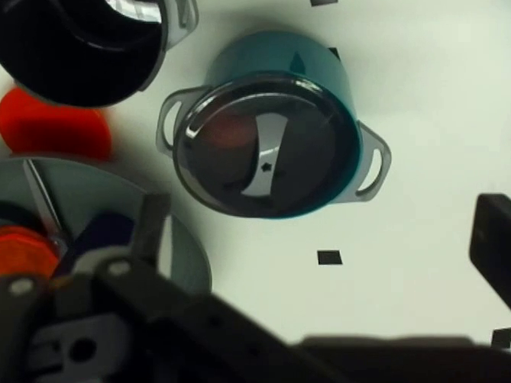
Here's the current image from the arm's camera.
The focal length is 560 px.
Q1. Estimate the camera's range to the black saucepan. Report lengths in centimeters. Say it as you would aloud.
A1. thirty-nine centimetres

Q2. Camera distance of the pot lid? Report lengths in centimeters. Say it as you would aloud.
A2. thirty-six centimetres

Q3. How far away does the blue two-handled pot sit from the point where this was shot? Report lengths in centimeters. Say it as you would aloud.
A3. thirty-four centimetres

